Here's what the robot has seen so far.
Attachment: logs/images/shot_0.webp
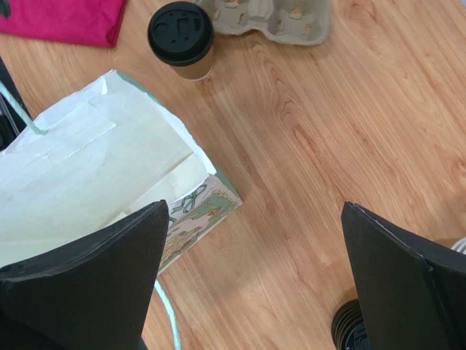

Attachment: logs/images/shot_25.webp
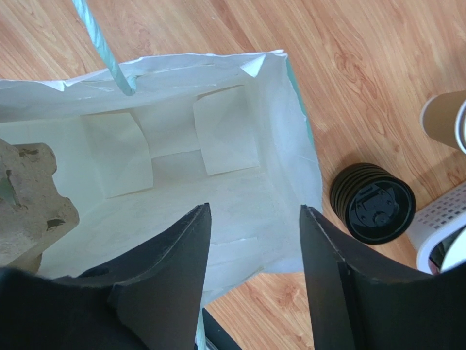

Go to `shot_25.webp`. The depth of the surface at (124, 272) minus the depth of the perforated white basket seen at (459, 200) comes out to -32.5 cm.
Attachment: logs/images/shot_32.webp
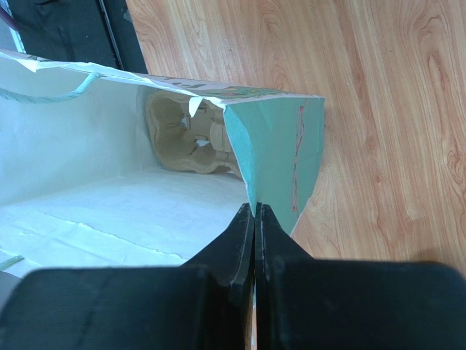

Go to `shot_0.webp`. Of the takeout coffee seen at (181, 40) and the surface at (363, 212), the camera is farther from the takeout coffee seen at (181, 40).
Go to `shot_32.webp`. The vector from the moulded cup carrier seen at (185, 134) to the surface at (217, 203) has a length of 13.1 cm.
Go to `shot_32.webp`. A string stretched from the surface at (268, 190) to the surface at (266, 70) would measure 29.4 cm.
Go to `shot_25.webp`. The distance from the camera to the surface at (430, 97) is 41.5 cm.
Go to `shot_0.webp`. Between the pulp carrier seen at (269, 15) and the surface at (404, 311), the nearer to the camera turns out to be the surface at (404, 311).
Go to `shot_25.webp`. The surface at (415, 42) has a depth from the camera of 39.6 cm.
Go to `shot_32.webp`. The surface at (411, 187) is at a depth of 40.2 cm.
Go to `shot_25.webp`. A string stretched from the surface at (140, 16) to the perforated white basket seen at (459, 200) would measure 47.0 cm.
